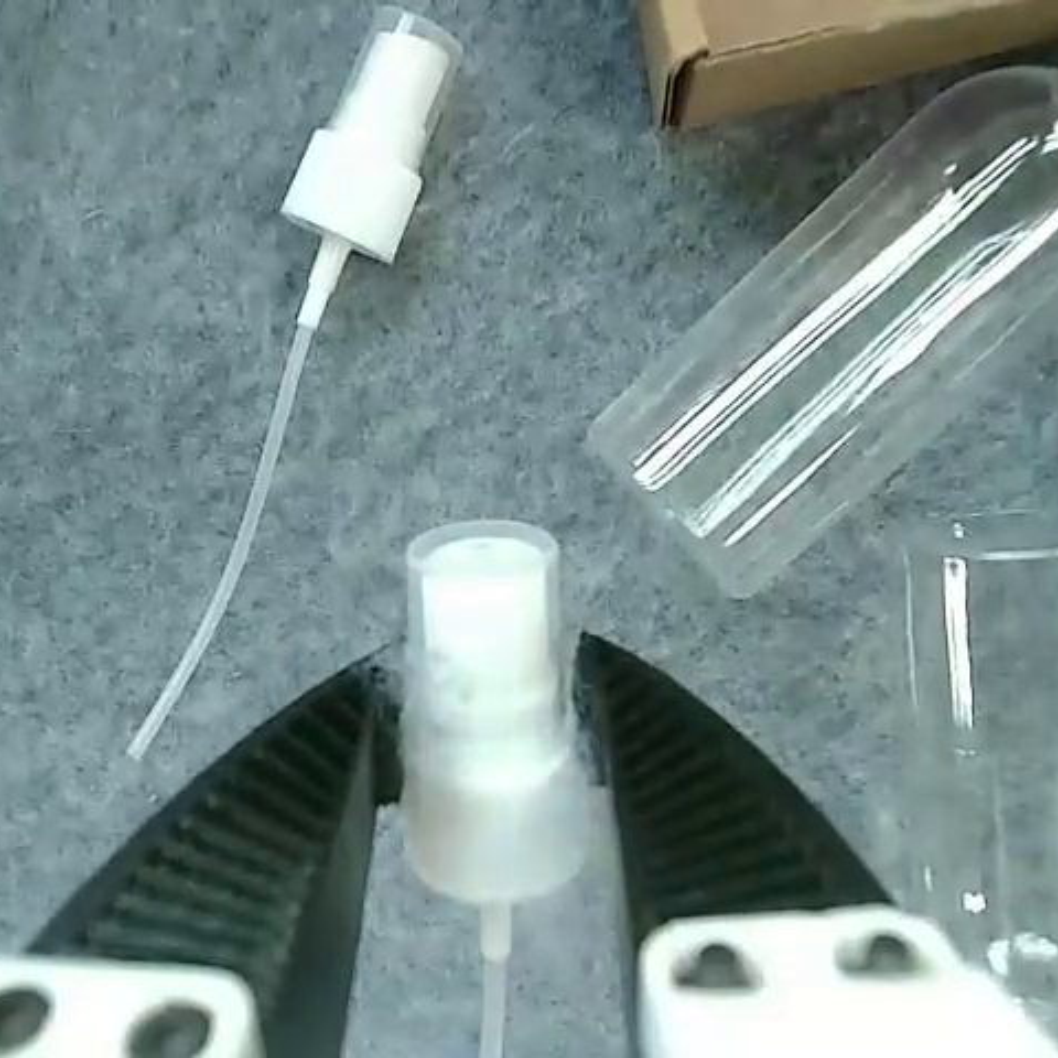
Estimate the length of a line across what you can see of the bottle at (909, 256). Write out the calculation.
Real size ~ 4.5 cm
Endpoints: (844, 187), (1006, 361)
Size in pixels = sqrt((1006 - 844)**2 + (361 - 187)**2) = 238 px
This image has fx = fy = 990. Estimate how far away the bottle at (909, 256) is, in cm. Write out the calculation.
Depth = focal length * real size / size in pixels = 990 * 4.5 / 238 = 18.7 cm
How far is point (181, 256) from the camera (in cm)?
20.5
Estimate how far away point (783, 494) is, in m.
0.196
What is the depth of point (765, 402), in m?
0.194
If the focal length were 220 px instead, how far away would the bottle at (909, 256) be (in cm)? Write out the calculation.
Depth = focal length * real size / size in pixels = 220 * 4.5 / 238 = 4.2 cm
